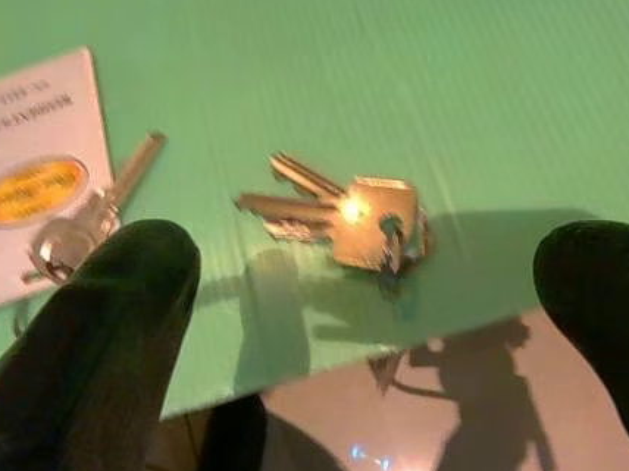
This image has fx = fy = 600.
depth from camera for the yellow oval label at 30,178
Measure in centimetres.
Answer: 20
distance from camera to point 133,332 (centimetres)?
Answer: 7
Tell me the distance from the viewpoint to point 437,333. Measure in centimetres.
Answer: 16
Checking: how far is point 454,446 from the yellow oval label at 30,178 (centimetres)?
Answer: 55
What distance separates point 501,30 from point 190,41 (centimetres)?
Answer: 10
